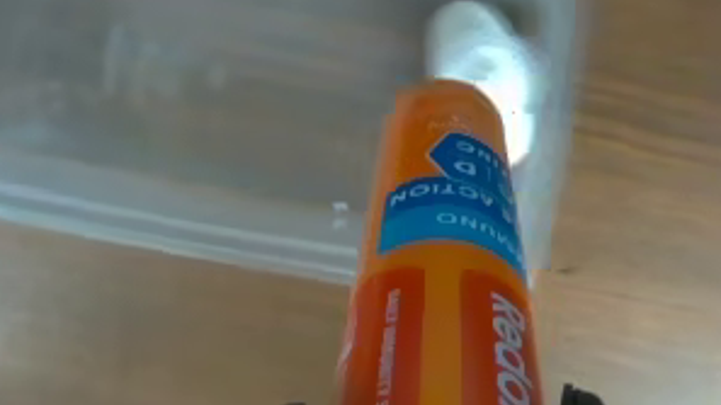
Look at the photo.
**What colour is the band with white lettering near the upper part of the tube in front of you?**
Blue

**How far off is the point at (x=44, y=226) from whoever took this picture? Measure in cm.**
about 42.1 centimetres

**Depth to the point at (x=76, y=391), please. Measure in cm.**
about 43.1 centimetres

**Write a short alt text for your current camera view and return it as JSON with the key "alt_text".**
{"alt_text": "Close-up of an orange tube with blue and red labelling above a clear plastic container on a wooden surface"}

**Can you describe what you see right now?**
An orange tube with red and blue printed panels is held close to the camera, above a clear plastic container on a wooden surface.

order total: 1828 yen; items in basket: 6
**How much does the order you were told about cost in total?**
The order total is 1828 yen.

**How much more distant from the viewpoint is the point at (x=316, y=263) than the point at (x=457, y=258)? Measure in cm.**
about 29.7 centimetres

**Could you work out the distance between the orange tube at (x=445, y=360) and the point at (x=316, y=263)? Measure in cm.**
about 31.6 centimetres

